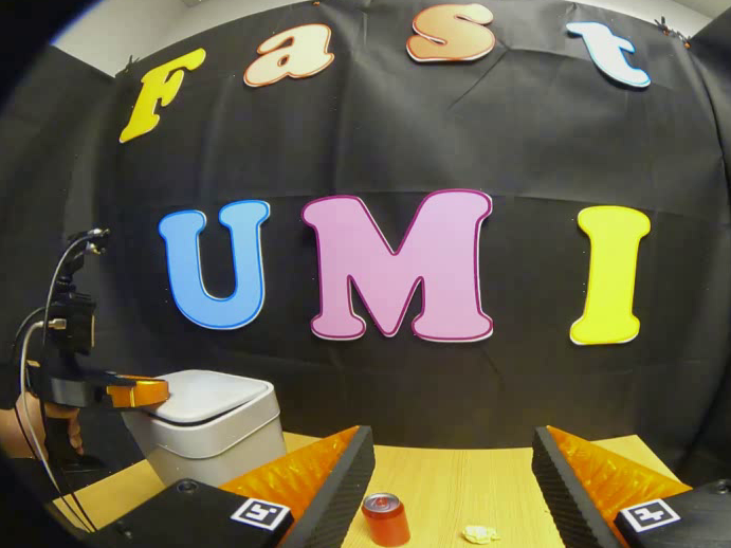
Is point (x=253, y=451) nearer the camera than point (x=263, y=68), or is it the reverse? -> point (x=253, y=451)
Which is at a greater distance from the camera, the red pop can near (x=385, y=519) or point (x=366, y=92)? -> point (x=366, y=92)
If I'm looking through this camera, how far away is the small crumpled paper near (x=480, y=534)? -> 364 mm
The small crumpled paper near (x=480, y=534) to the red pop can near (x=385, y=519), how far? -> 172 mm
